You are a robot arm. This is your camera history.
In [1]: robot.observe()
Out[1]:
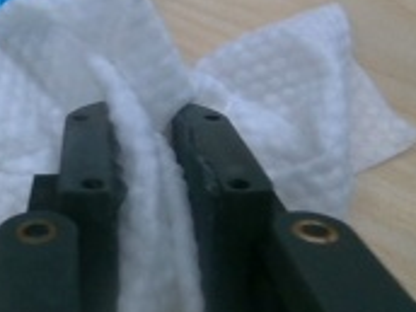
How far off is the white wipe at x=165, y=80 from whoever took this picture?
9.4cm

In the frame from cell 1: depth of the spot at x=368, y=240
11.6cm

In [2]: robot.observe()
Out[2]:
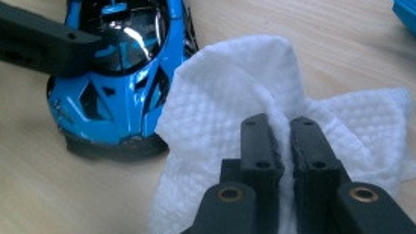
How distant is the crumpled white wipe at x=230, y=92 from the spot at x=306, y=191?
3.7cm

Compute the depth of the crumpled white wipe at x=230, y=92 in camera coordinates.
9.3cm

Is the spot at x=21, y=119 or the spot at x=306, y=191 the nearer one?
the spot at x=306, y=191

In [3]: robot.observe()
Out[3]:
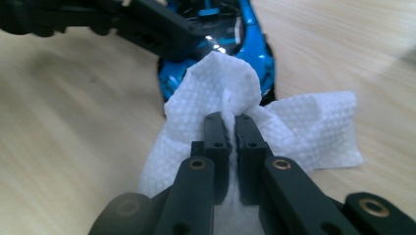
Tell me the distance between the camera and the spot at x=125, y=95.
14.3cm

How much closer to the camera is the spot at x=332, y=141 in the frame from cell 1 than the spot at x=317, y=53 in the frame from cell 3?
5.0cm

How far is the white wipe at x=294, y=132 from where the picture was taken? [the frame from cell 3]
9.0cm

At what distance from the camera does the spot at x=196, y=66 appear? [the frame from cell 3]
9.2cm

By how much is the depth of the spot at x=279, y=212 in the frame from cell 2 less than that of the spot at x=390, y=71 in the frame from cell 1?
5.8cm

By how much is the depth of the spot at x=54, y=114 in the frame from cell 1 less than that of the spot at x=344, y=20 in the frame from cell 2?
8.6cm

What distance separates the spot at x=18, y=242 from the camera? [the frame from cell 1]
6.1cm

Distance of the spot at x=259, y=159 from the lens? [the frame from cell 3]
6.9cm

